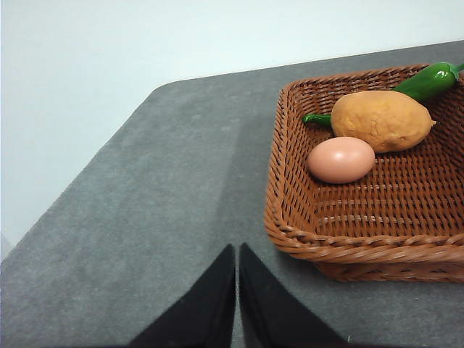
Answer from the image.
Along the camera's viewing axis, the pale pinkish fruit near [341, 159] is 29.2 cm out.
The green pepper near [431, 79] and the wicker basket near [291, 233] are 25.5 cm apart.
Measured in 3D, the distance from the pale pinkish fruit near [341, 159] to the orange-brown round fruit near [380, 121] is 5.7 cm.
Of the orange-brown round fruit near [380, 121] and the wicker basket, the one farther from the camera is the orange-brown round fruit.
